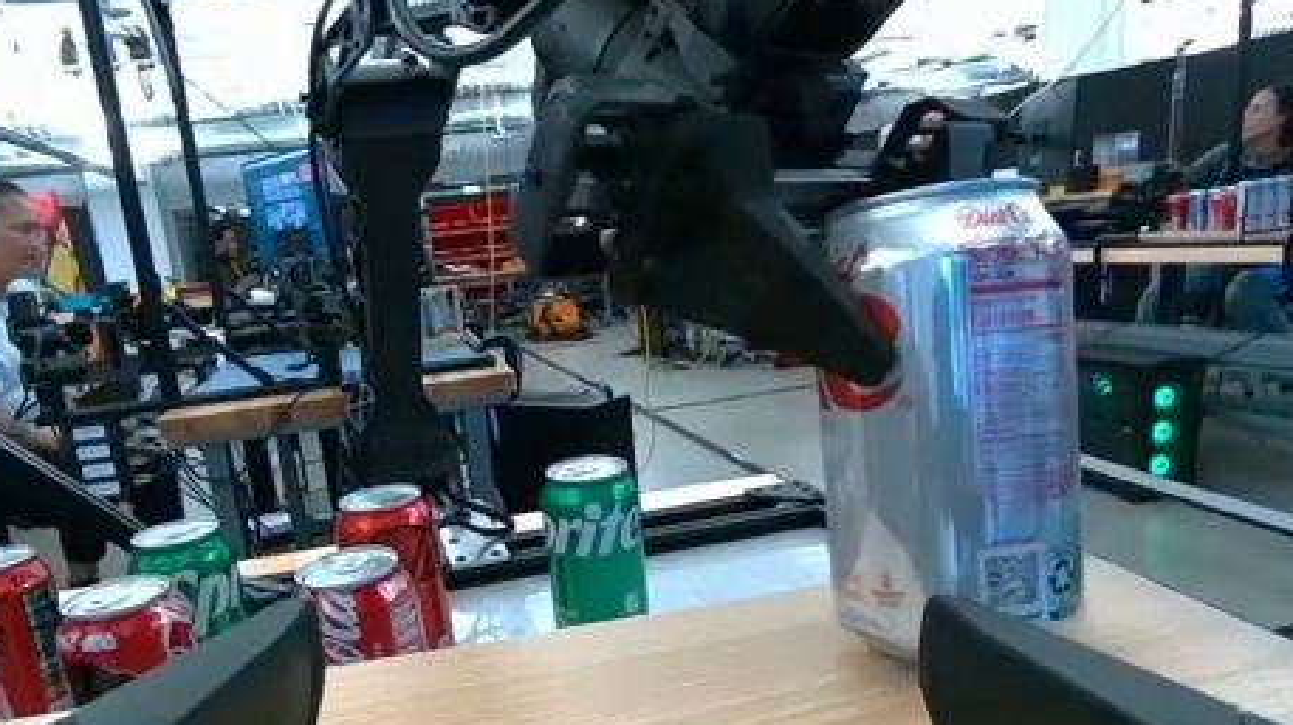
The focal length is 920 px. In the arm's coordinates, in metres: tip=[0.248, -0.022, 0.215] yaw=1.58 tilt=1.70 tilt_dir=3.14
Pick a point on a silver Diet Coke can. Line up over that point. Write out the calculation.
Silver Diet Coke can: pixel (949, 413)
Going straight down, the gripper lands: below the image
Error right in the image ≈ 0.090 m
Error up in the image ≈ 0.123 m
Image right, in the arm's axes = (cos(yaw), sin(yaw)) = (cos(1.58), sin(1.58)) = (-0.009, 1.000)
Image up, in the arm's axes = (-sin(yaw), cos(yaw)) = (-1.000, -0.009)
Move = error right · image right + error up · image up = 0.090 · (-0.009, 1.000) + 0.123 · (-1.000, -0.009) = (-0.124, 0.089) m
Goal = tip + move = (0.248, -0.022) + (-0.124, 0.089) = (0.124, 0.067) m
Length of the move = √((-0.124)² + 0.089²) = 0.153 m
Lined up before moving (within 0.02 m)? 0.153 ≥ 0.02, so no
